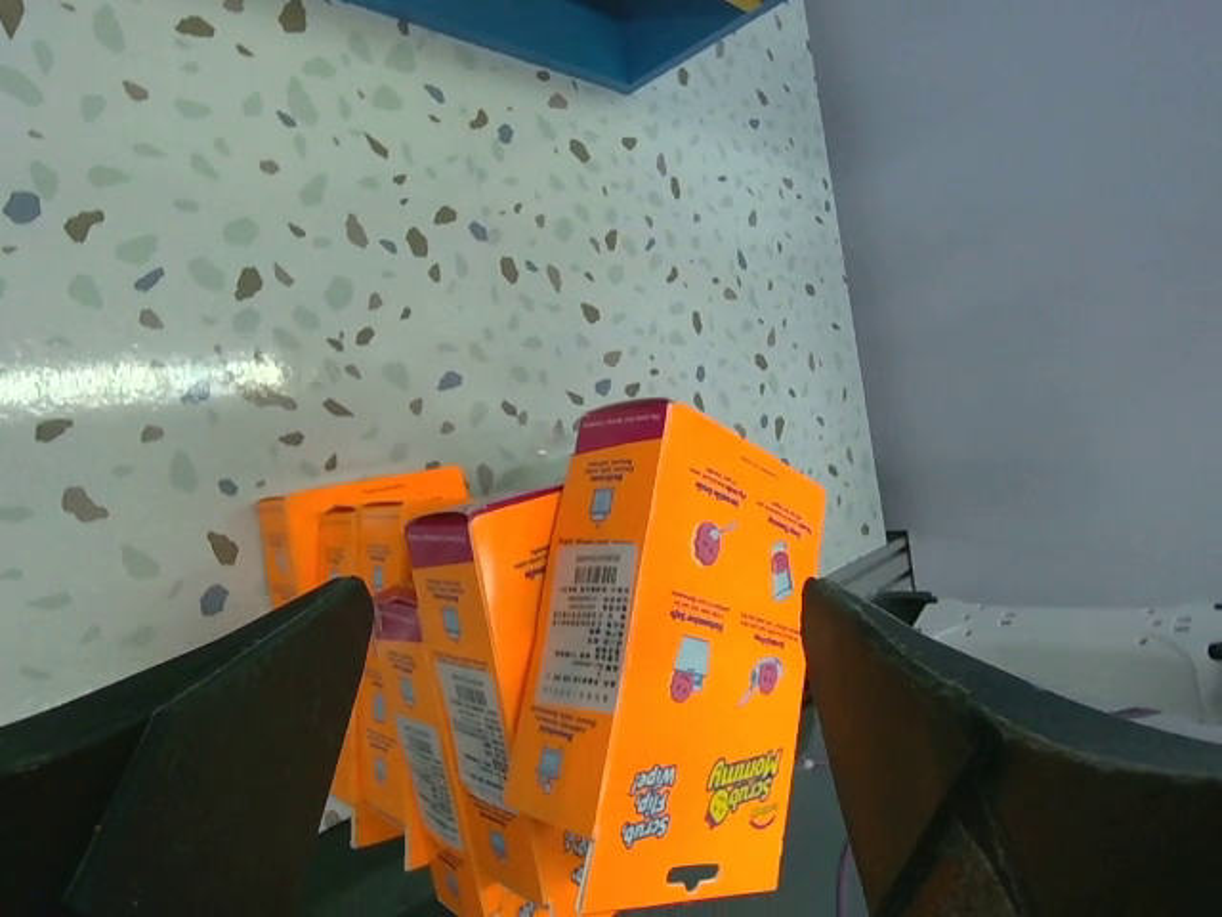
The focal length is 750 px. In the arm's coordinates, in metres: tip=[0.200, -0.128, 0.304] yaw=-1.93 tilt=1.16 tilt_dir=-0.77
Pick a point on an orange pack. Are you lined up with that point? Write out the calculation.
Orange pack: at (655, 740)
Where the gripper would land if it went straight down: (184, 579)
Gap right in the image ≈ 0.071 m
Gap up in the image ≈ -0.046 m
Image right, in the arm's axes = (cos(yaw), sin(yaw)) = (cos(-1.93), sin(-1.93)) = (-0.352, -0.936)
Image up, in the arm's axes = (-sin(yaw), cos(yaw)) = (0.936, -0.352)
Move = gap right × image right + gap up × image up = 0.071 × (-0.352, -0.936) + (-0.046) × (0.936, -0.352) = (-0.068, -0.050) m
Goal = tip + move = (0.200, -0.128) + (-0.068, -0.050) = (0.132, -0.178) m
Length of the move = √((-0.068)² + (-0.050)²) = 0.084 m
Lined up (within 0.02 m)? 0.084 ≥ 0.02, so no
